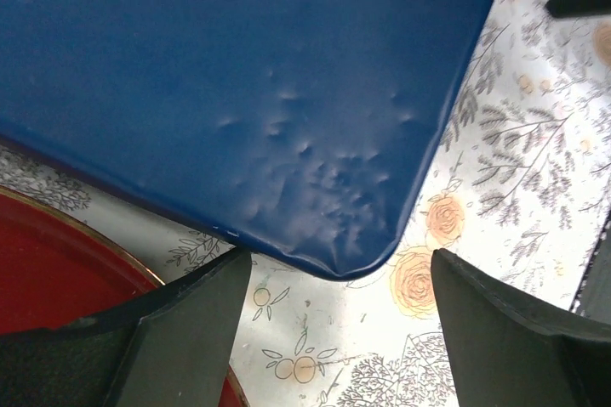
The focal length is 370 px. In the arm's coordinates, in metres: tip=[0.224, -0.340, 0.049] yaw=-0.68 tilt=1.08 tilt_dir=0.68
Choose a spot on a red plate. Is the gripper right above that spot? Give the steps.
Red plate: pixel (62, 275)
Spot straight below the gripper: (341, 253)
Gap right in the picture ≈ -0.104 m
Gap up in the picture ≈ -0.010 m
Picture right, in the arm's axes = (cos(yaw), sin(yaw)) = (cos(-0.68), sin(-0.68)) = (0.778, -0.629)
Picture up, in the arm's axes = (-sin(yaw), cos(yaw)) = (0.629, 0.778)
Move = gap right · picture right + gap up · picture up = -0.104 · (0.778, -0.629) + (-0.010) · (0.629, 0.778) = (-0.087, 0.058) m
Goal = tip + move = (0.224, -0.340) + (-0.087, 0.058) = (0.137, -0.282) m
Length of the move = √((-0.087)² + 0.058²) = 0.105 m
Lined up (within 0.02 m)? 0.105 ≥ 0.02, so no
